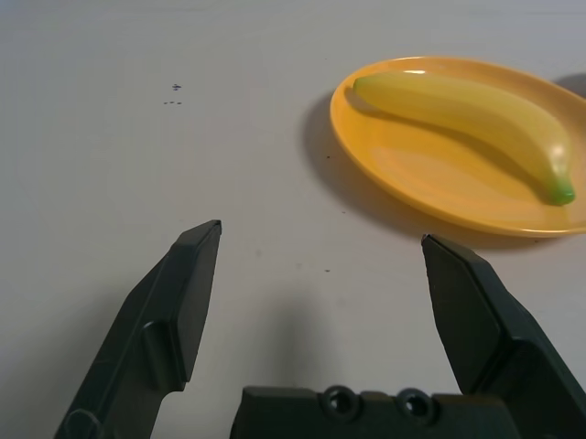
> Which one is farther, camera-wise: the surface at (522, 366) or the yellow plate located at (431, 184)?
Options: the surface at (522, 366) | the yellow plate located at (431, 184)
the yellow plate located at (431, 184)
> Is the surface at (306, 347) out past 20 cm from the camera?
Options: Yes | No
No
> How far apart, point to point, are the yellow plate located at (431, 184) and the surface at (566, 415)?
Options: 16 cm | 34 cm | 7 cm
16 cm
